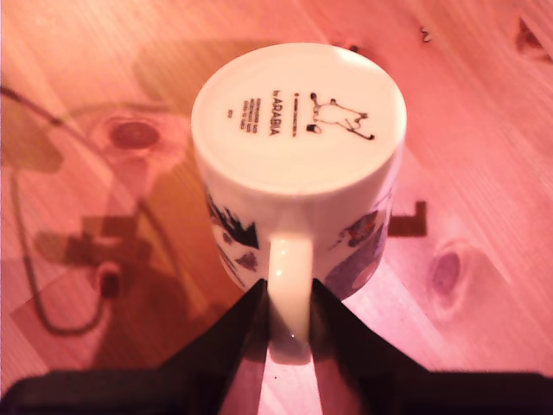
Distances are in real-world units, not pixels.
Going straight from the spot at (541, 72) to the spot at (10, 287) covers 31.8 centimetres.
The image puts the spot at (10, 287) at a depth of 22.0 centimetres.
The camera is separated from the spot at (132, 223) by 22.0 centimetres.
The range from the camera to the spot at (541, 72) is 21.8 centimetres.
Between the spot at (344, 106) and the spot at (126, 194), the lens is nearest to the spot at (344, 106).
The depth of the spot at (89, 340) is 21.9 centimetres.
